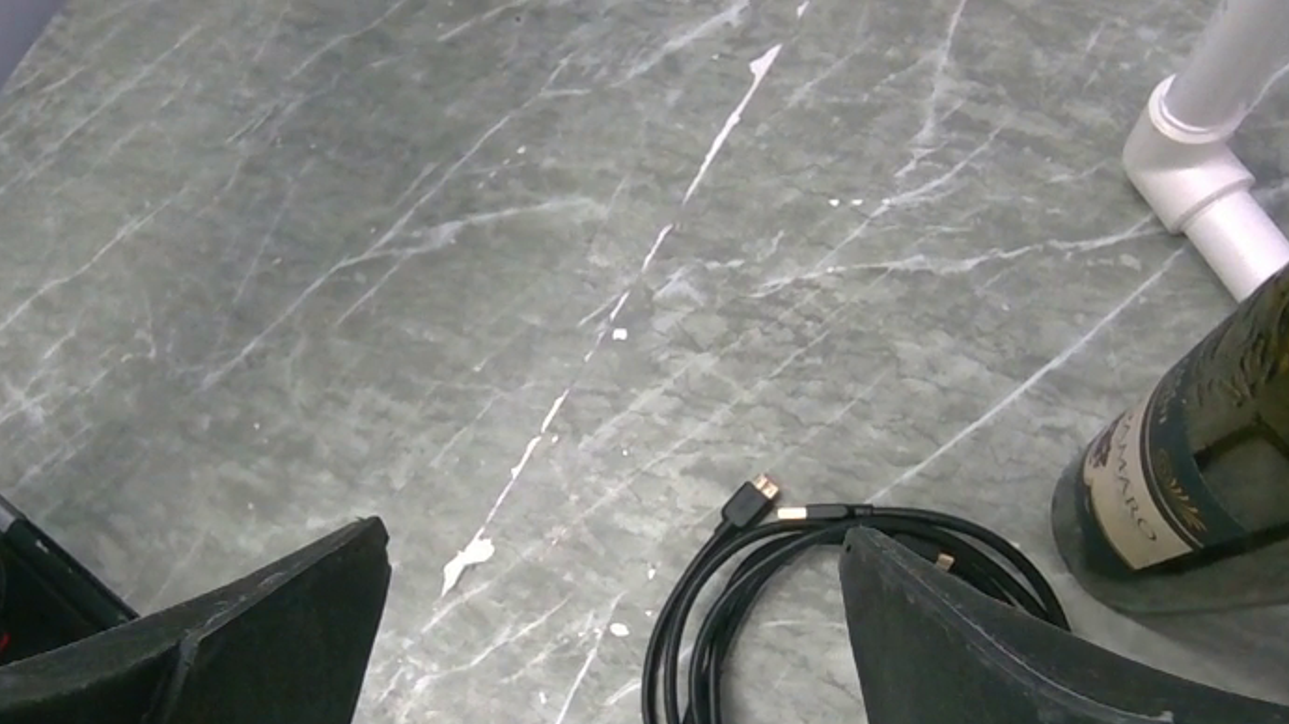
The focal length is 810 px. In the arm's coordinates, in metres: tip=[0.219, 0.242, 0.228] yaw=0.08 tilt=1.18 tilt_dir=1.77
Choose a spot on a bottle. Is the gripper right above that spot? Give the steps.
Bottle: at (1239, 493)
Spot straight below the gripper: (764, 624)
Offset right in the picture ≈ 0.128 m
Offset up in the picture ≈ 0.017 m
Picture right, in the arm's axes = (cos(yaw), sin(yaw)) = (cos(0.08), sin(0.08)) = (0.997, 0.080)
Picture up, in the arm's axes = (-sin(yaw), cos(yaw)) = (-0.080, 0.997)
Move = offset right × picture right + offset up × picture up = 0.128 × (0.997, 0.080) + 0.017 × (-0.080, 0.997) = (0.126, 0.027) m
Target = tip + move = (0.219, 0.242) + (0.126, 0.027) = (0.345, 0.269) m
Distance to move = √(0.126² + 0.027²) = 0.129 m
Lined up (within 0.02 m)? 0.129 ≥ 0.02, so no
